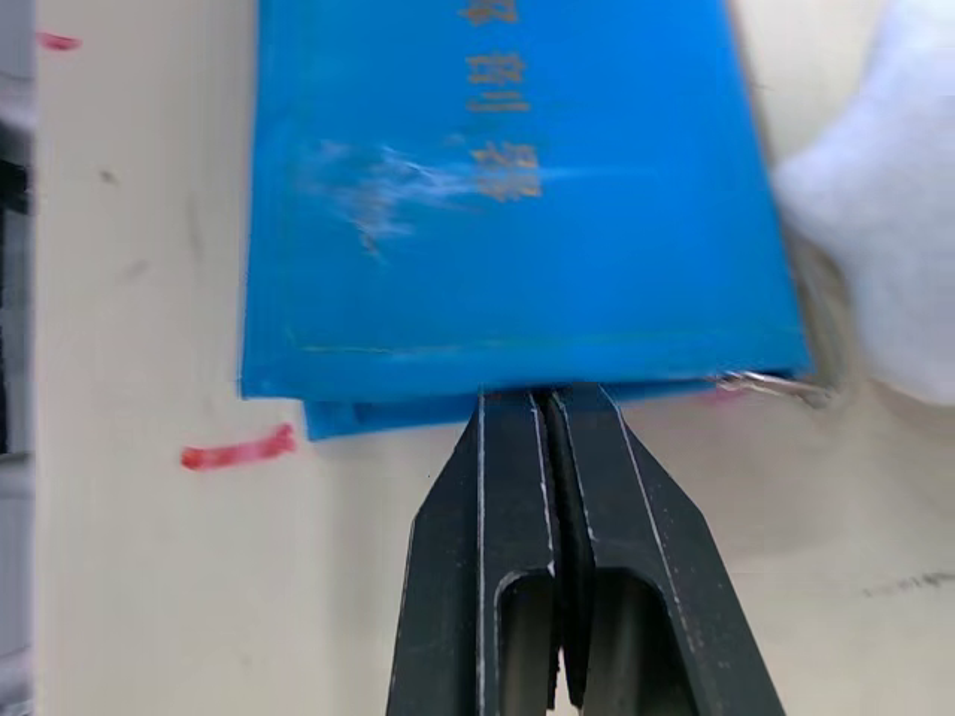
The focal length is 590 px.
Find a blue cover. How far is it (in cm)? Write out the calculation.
Position in the image: (512, 193)
Opposite edges: (254, 218), (775, 218)
Apparent span = 775 - 254 = 521 px
Real span ~ 9.1 cm
Distance = focal length * real span / apparent span = 590 * 9.1 / 521 = 10.3 cm
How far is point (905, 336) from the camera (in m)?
0.10
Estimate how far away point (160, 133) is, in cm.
11.5
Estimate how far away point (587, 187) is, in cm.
10.5
